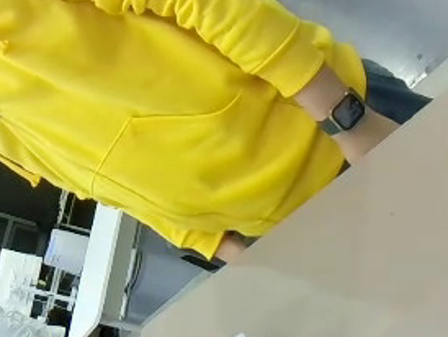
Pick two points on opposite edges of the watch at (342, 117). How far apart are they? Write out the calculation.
Real span ≈ 5.9 cm
Endpoints: (330, 134), (359, 97)
Span in pixels = √((359 - 330)² + (134 - 97)²) = 47 px
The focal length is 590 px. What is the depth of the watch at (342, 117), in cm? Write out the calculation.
Distance = focal length × real span / span in pixels = 590 × 5.9 / 47 = 74.1 cm
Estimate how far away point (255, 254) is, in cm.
86.3
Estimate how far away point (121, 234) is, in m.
2.14
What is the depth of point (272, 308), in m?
0.76
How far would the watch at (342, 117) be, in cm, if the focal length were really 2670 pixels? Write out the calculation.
Distance = focal length × real span / span in pixels = 2670 × 5.9 / 47 = 335.2 cm
